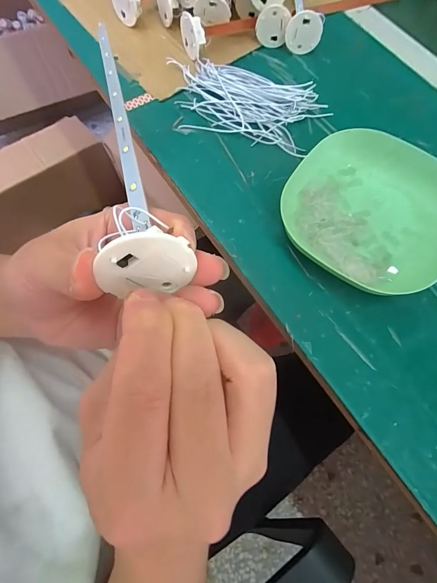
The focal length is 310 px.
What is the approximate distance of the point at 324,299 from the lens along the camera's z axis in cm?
25.5

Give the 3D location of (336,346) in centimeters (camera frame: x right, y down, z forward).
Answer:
(9.4, 4.4, 24.2)

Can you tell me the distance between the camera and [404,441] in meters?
0.217

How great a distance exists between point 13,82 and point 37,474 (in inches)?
55.15

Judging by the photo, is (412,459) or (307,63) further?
(307,63)

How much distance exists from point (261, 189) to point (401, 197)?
5.18 inches

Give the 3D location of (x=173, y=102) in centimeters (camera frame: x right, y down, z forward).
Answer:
(-4.7, -20.0, 33.5)

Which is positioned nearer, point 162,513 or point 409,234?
point 162,513

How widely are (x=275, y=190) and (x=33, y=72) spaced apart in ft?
4.224

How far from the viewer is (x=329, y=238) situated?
26.8 cm

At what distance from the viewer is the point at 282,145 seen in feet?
1.011

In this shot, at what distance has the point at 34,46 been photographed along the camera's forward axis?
1083 mm

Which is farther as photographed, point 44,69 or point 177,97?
point 44,69

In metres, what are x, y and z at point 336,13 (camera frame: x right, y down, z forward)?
(0.146, -0.342, 0.383)

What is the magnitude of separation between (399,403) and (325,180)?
0.202 m

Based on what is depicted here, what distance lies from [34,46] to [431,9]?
1.201 metres

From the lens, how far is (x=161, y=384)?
0.329ft

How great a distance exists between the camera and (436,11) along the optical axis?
412mm

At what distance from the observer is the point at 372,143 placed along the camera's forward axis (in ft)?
0.940

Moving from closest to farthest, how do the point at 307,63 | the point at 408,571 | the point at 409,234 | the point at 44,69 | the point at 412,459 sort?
the point at 412,459 < the point at 409,234 < the point at 307,63 < the point at 408,571 < the point at 44,69

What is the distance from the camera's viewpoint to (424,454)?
21.5 cm

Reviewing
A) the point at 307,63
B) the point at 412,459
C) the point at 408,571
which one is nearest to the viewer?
the point at 412,459

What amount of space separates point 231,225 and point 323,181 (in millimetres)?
97
